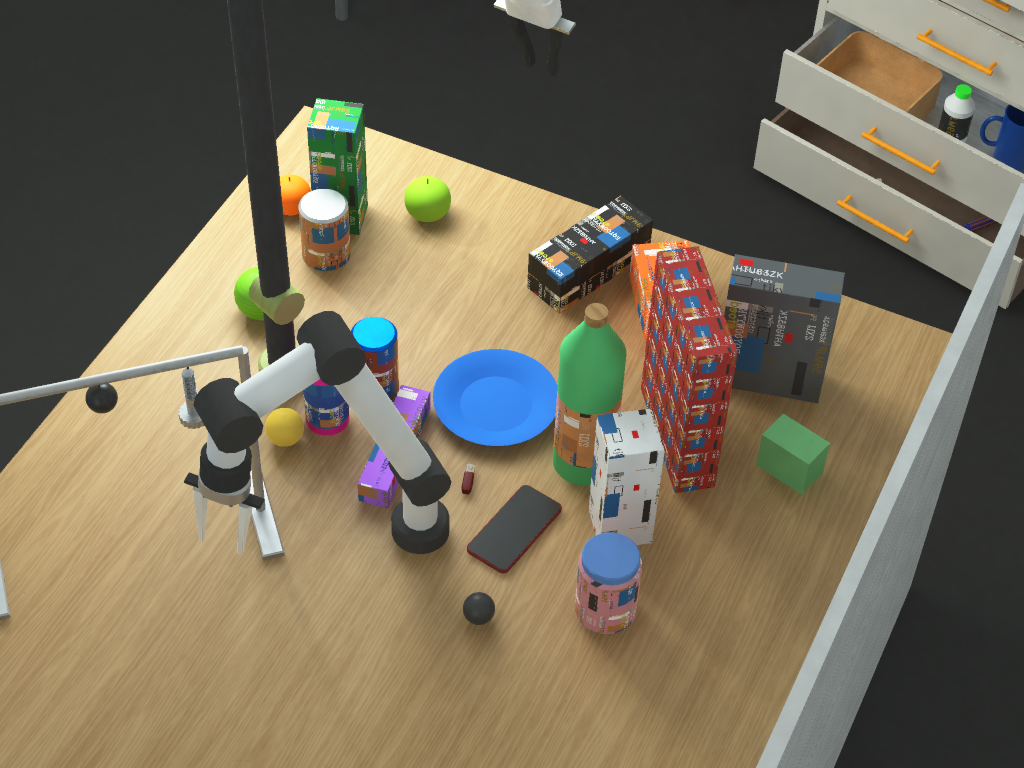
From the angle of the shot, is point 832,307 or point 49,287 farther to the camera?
point 49,287

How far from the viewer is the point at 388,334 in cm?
279.5

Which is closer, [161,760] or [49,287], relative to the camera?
[161,760]

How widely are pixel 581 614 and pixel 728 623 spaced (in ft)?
0.649

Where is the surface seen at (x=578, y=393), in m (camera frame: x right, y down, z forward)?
(0.088, 0.013, 2.640)

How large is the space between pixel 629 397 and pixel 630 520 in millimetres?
273

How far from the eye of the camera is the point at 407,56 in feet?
14.281

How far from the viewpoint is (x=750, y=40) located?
4.419 m

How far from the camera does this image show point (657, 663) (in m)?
2.599

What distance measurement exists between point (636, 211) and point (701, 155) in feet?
3.864

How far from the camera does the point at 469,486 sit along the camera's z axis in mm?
2762

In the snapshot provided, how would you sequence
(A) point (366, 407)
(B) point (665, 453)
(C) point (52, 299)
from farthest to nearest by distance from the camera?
(C) point (52, 299) > (B) point (665, 453) > (A) point (366, 407)

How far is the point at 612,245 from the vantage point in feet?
9.795

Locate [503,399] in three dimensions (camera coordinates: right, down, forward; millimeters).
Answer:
(-12, 22, 2878)

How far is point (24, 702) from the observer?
2.536m

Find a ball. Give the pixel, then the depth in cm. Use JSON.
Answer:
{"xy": [478, 608], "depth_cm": 260.0}

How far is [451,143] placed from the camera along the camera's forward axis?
4177 millimetres

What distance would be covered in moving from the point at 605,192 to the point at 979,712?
1.352 metres
